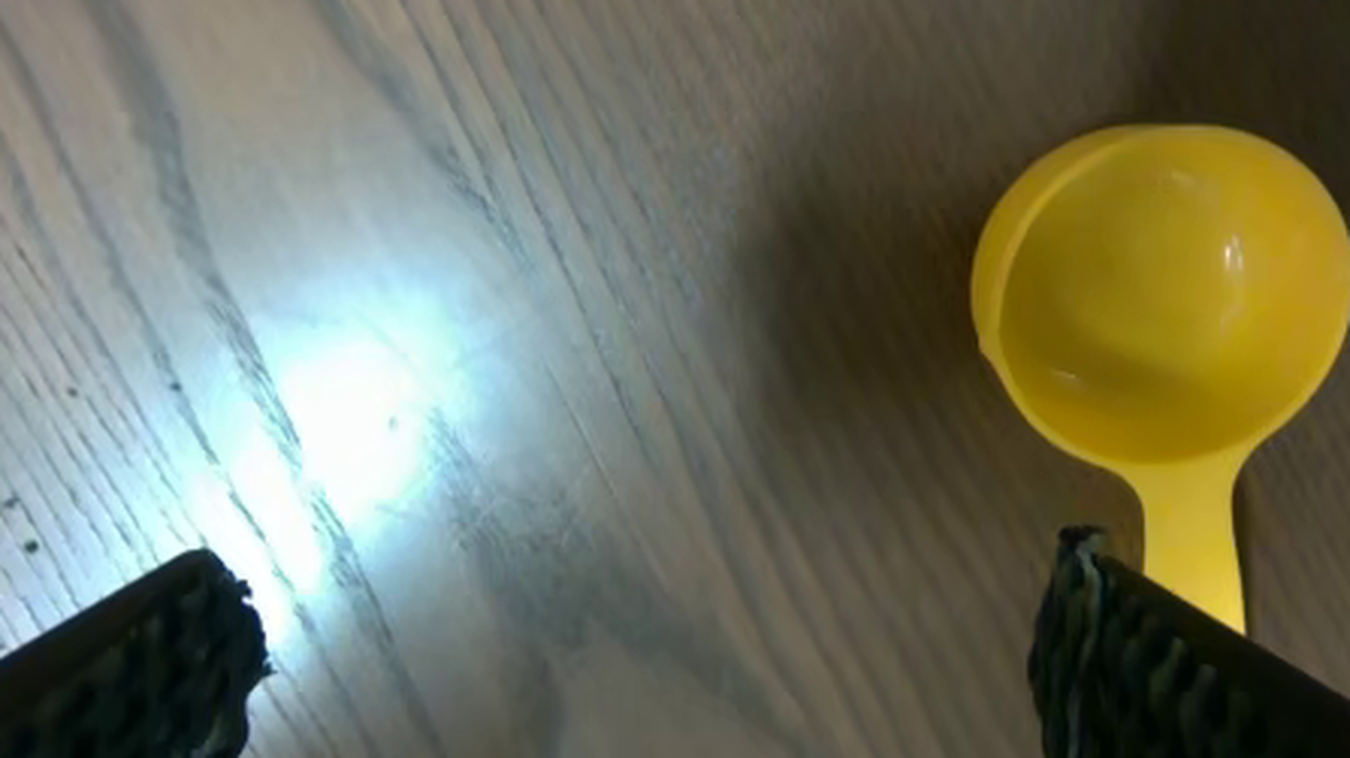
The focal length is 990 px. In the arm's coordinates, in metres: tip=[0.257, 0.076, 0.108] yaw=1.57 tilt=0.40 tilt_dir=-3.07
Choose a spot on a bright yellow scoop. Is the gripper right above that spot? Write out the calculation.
Bright yellow scoop: pixel (1167, 279)
Where the gripper would land: (661, 392)
Gap right in the picture ≈ 0.104 m
Gap up in the picture ≈ 0.027 m
Picture right, in the arm's axes = (cos(yaw), sin(yaw)) = (cos(1.57), sin(1.57)) = (0.001, 1.000)
Picture up, in the arm's axes = (-sin(yaw), cos(yaw)) = (-1.000, 0.001)
Move = gap right · picture right + gap up · picture up = 0.104 · (0.001, 1.000) + 0.027 · (-1.000, 0.001) = (-0.027, 0.104) m
Target = tip + move = (0.257, 0.076) + (-0.027, 0.104) = (0.230, 0.180) m
Distance to move = √((-0.027)² + 0.104²) = 0.107 m
Lined up (within 0.02 m)? 0.107 ≥ 0.02, so no
